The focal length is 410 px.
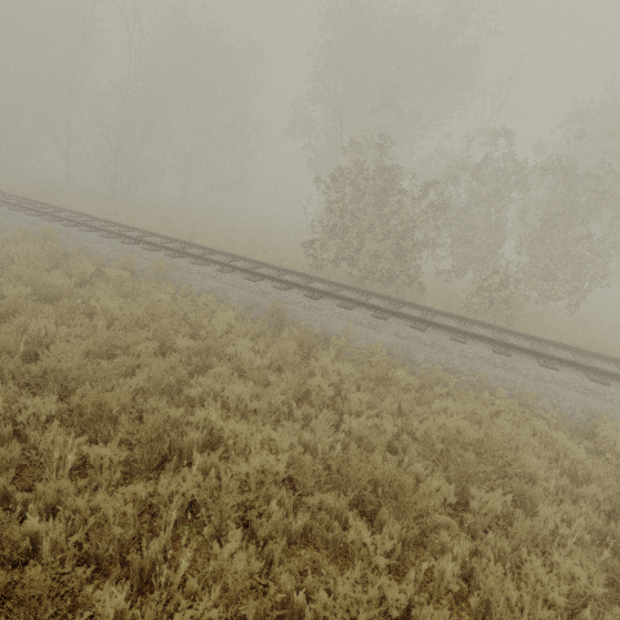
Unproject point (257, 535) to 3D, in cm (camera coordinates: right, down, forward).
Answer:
(-51, 219, 433)

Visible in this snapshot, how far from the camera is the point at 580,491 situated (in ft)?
19.3

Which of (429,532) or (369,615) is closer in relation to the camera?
(369,615)

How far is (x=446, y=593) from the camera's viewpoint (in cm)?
424

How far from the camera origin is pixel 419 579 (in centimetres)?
413

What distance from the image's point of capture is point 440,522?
16.0 ft

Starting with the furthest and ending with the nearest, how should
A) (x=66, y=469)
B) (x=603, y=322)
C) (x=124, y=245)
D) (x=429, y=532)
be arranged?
(x=603, y=322) > (x=124, y=245) > (x=429, y=532) > (x=66, y=469)

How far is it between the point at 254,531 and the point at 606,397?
7776mm

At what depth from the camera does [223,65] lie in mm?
34051

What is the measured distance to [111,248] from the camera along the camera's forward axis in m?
13.4

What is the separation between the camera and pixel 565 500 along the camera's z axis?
213 inches

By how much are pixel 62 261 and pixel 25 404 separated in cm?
767

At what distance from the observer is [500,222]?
57.4 feet

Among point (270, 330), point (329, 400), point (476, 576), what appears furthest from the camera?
point (270, 330)

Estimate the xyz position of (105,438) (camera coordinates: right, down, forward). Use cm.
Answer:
(-244, 150, 518)

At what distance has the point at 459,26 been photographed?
81.3ft

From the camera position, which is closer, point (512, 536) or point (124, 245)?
point (512, 536)

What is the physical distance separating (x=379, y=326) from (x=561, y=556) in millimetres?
6272

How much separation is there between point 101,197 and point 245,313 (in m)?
23.7

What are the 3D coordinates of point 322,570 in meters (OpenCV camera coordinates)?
(0.12, 2.28, 3.91)

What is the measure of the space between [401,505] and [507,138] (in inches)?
687

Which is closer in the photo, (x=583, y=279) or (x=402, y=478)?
(x=402, y=478)
